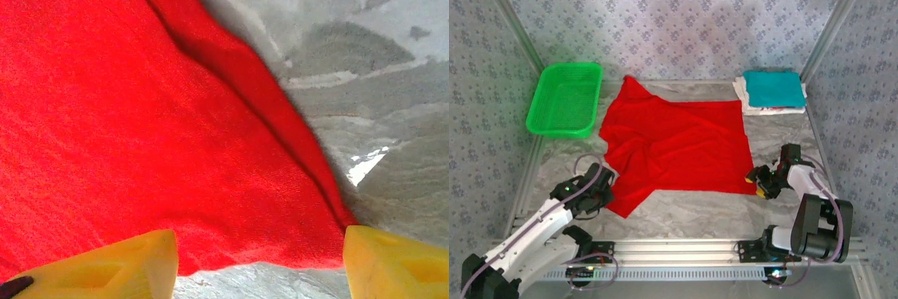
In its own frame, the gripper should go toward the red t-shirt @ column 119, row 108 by 56 millimeters to the left and 24 millimeters up.
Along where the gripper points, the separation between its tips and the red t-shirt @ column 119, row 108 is 48 millimeters.
